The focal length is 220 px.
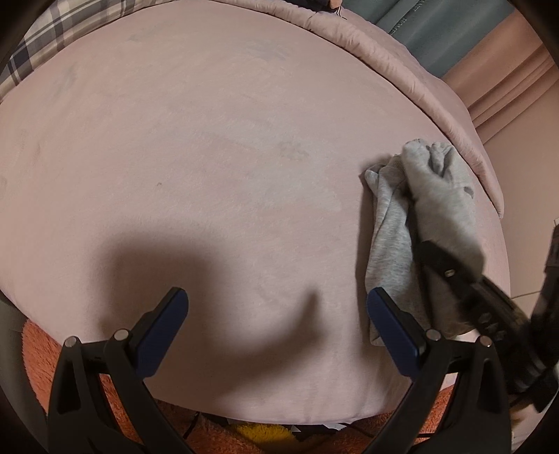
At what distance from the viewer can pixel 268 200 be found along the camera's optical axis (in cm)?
17.0

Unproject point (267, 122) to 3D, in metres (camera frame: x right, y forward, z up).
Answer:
(-0.014, 0.202, 0.110)

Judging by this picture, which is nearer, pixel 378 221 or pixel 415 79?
pixel 378 221

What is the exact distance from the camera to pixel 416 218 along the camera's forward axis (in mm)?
172

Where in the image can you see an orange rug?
[38,352]

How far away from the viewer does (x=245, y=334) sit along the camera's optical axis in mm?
128

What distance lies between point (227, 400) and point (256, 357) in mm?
39

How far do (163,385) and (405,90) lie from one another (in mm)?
777

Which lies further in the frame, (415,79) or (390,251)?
(415,79)

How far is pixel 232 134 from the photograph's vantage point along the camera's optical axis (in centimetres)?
18.0

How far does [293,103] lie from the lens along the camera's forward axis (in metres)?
0.232

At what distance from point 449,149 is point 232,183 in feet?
0.747

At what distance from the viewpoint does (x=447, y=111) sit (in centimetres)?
47.0

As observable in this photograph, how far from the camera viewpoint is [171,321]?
8.5cm

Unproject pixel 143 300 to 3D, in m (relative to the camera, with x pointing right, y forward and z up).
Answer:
(-0.086, 0.109, -0.045)

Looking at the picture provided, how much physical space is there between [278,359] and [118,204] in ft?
0.518

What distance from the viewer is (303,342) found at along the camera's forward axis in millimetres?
140

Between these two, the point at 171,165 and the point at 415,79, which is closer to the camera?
the point at 171,165
